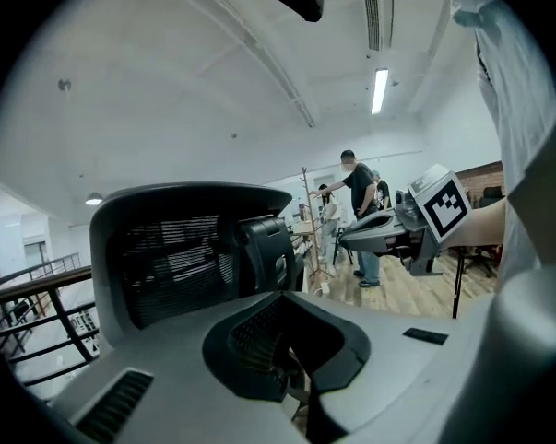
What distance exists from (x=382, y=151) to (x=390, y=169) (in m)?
0.468

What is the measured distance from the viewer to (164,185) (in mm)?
87

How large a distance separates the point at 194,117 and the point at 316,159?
122.71 inches

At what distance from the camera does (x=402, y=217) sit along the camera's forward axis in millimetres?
164

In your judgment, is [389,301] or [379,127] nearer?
[389,301]

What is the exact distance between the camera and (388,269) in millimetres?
1751

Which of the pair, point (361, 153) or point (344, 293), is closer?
point (344, 293)

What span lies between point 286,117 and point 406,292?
413.5 centimetres

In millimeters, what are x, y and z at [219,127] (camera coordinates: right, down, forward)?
(-1450, -2332, 2925)

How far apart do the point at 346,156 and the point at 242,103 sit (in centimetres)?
238.7

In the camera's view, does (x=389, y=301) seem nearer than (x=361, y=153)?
Yes

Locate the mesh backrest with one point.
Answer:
(171, 261)

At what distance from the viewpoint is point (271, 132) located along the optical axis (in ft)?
11.755

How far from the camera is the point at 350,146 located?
9.757 ft

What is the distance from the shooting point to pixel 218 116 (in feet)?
8.375

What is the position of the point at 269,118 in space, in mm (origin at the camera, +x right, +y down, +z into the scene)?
(-221, -2544, 2947)

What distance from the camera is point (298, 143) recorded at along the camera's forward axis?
3542mm

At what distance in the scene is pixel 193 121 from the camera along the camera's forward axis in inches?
95.48
